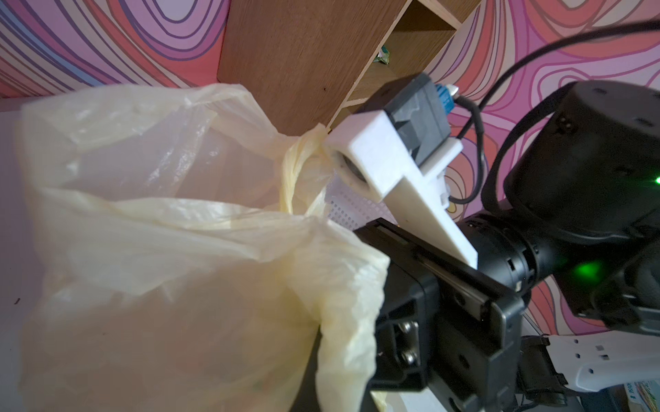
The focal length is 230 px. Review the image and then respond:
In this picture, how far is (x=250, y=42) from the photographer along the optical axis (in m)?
0.406

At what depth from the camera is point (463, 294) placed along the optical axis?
103mm

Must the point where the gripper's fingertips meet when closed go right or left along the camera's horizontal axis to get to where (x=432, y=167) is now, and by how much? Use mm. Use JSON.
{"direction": "right", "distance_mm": 43}

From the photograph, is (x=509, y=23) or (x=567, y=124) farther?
(x=509, y=23)

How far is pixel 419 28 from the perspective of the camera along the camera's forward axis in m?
0.515

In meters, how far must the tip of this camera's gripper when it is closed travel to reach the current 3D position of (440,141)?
0.090

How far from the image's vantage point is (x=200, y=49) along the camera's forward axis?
16.77 inches

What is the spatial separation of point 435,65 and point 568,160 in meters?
0.584

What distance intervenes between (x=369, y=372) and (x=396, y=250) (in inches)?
2.66

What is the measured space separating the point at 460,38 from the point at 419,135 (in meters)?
0.615

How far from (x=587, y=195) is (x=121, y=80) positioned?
0.561 metres

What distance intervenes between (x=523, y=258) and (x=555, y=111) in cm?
7.6

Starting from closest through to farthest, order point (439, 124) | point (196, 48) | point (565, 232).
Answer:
point (439, 124), point (565, 232), point (196, 48)

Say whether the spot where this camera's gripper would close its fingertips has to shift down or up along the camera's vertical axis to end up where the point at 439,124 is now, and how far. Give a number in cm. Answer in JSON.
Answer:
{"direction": "up", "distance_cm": 8.2}

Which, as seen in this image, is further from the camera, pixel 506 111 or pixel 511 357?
pixel 506 111

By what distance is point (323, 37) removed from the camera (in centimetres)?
32.8

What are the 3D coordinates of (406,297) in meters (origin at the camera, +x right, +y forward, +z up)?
(0.032, 0.100, -0.039)

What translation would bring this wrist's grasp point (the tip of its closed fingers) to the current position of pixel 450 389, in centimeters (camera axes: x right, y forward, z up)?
(5.7, 1.7, -3.3)

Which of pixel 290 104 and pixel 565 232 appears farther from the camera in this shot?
pixel 290 104

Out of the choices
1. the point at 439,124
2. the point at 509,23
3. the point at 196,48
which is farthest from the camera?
the point at 509,23

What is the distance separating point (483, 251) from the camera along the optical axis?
0.131 meters

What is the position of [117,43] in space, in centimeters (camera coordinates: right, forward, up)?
(-31.3, 33.5, 21.7)

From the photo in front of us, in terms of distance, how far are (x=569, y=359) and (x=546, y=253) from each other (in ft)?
1.098

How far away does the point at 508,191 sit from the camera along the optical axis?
140 mm

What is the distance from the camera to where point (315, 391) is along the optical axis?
0.197ft

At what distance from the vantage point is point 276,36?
1.217ft

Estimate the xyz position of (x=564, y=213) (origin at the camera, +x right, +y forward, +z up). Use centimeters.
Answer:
(11.9, 11.8, -0.5)
